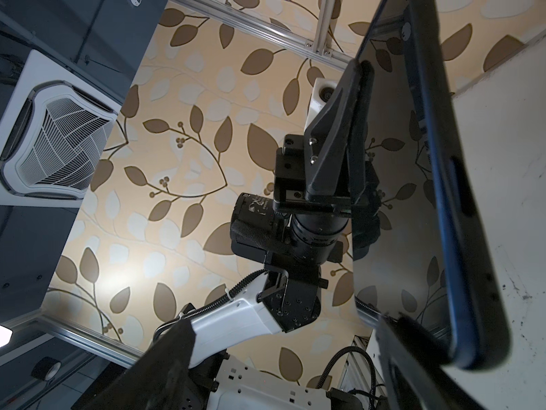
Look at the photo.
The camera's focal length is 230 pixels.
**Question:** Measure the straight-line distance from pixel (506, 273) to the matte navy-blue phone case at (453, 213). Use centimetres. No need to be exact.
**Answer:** 40 cm

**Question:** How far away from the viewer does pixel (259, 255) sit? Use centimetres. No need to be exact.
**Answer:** 27 cm

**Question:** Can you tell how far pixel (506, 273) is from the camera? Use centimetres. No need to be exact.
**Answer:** 32 cm

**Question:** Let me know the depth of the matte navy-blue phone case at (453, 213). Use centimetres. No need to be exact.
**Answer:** 6 cm

